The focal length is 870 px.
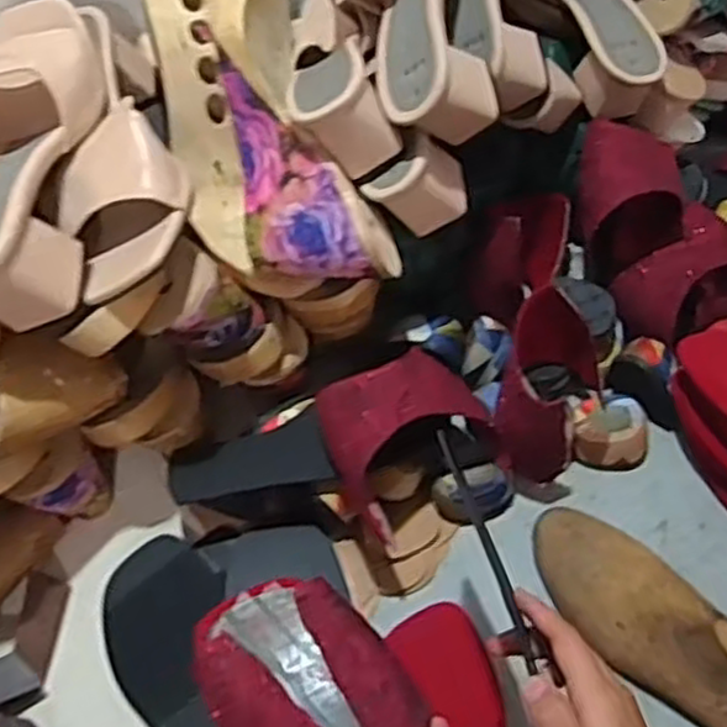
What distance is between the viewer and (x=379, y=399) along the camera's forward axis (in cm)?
60.5

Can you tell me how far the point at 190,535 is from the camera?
68.3cm

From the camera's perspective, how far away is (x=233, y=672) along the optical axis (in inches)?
18.65

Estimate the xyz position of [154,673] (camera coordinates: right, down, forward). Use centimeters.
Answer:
(-13.4, 20.3, 63.1)

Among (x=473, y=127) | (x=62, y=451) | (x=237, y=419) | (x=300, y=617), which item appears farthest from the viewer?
(x=237, y=419)

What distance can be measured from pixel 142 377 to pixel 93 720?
0.225m

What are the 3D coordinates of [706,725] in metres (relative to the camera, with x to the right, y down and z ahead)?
(0.226, 0.235, 0.564)

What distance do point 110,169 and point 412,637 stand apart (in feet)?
1.150

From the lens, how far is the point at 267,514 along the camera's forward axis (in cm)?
67.7

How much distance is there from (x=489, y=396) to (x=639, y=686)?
227 millimetres

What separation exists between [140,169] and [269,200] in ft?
0.288

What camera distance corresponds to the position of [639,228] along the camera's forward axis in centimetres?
68.0

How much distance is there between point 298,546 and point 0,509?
205 millimetres

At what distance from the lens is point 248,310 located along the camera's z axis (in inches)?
23.79

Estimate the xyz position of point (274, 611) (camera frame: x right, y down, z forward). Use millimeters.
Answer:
(-45, 132, 500)

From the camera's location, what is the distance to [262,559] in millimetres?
657

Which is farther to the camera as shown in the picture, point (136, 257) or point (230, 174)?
point (230, 174)

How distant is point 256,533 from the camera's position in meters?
0.670

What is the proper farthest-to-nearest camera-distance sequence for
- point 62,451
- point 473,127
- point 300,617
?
point 62,451
point 473,127
point 300,617

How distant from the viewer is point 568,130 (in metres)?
0.679

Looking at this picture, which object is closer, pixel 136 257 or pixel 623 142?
pixel 136 257

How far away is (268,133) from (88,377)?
0.645 feet
